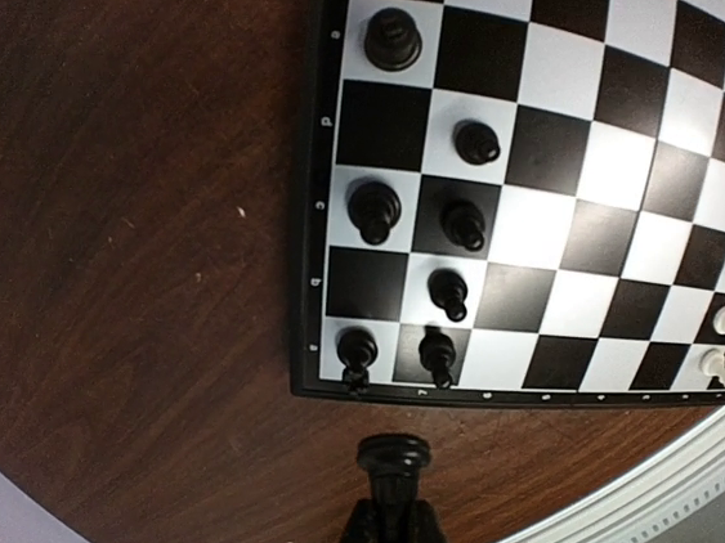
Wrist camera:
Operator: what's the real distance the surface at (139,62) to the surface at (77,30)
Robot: 4.0 cm
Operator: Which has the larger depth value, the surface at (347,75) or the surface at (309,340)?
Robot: the surface at (309,340)
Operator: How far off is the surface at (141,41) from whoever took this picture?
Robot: 15.1 cm
